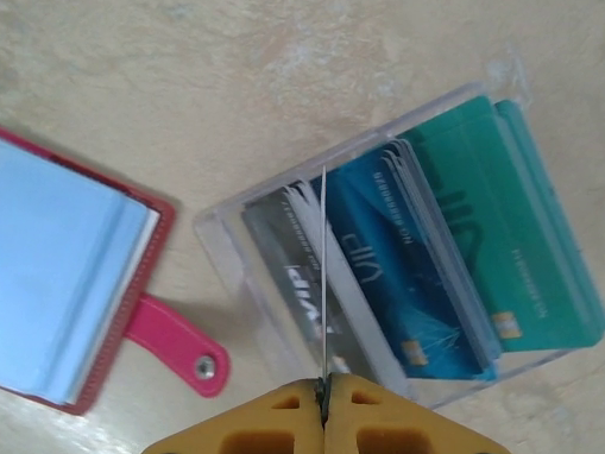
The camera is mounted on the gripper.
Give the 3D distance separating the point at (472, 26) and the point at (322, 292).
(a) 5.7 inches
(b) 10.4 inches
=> (a)
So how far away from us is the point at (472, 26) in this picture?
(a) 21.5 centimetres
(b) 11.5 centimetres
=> (a)
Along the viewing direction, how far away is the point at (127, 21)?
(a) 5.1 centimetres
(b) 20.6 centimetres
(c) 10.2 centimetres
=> (b)
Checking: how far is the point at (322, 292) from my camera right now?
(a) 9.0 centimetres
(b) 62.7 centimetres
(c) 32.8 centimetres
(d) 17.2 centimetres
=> (d)
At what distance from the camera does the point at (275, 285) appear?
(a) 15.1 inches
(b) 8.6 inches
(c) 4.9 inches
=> (b)
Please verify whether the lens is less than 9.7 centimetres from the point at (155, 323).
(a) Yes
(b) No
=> (b)
